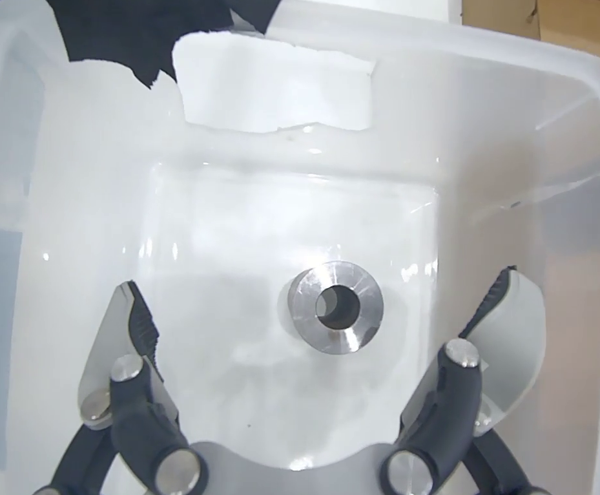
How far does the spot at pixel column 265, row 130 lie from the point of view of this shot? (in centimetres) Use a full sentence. The distance between the camera and the spot at pixel column 265, row 130 comes out to 14.3 centimetres.
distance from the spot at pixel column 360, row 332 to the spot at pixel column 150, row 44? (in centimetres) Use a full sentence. A string stretched from the spot at pixel column 360, row 332 to the spot at pixel column 150, row 44 would measure 12.2 centimetres.
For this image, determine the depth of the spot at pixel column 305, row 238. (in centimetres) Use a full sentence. The depth of the spot at pixel column 305, row 238 is 17.7 centimetres.
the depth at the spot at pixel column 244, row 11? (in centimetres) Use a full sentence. The distance between the camera and the spot at pixel column 244, row 11 comes out to 8.3 centimetres.
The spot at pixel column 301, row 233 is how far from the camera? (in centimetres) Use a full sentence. The spot at pixel column 301, row 233 appears at a camera distance of 17.7 centimetres.
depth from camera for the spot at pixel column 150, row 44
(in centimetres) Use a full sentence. From the lens, the spot at pixel column 150, row 44 is about 9.5 centimetres away.
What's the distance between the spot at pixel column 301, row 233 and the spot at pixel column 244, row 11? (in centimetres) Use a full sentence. A straight line from the spot at pixel column 301, row 233 to the spot at pixel column 244, row 11 would be 11.0 centimetres long.
